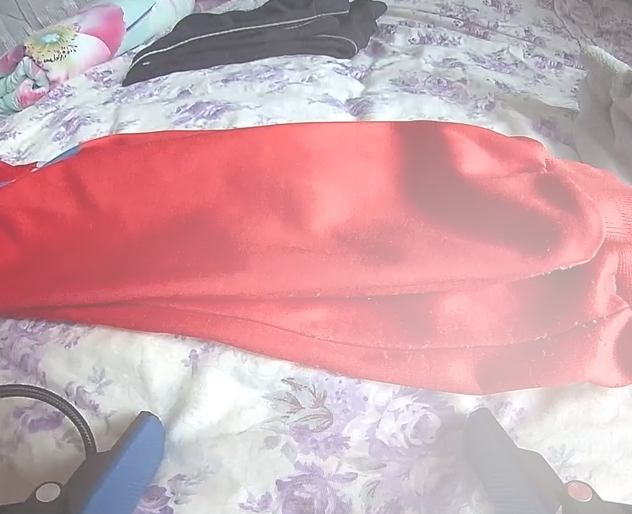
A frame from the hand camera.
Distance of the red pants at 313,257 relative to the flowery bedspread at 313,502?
7.2 centimetres

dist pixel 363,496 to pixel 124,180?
15.4 centimetres

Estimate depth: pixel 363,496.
8.0 centimetres

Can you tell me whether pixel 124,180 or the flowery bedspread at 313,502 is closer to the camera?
the flowery bedspread at 313,502

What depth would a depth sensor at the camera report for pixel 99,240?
13.8 centimetres

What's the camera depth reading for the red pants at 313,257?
11.6 centimetres

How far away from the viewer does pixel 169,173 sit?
14.6 centimetres

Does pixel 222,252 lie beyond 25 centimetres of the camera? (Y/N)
N

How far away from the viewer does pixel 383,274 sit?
10.9 centimetres

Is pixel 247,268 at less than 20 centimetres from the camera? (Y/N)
Y

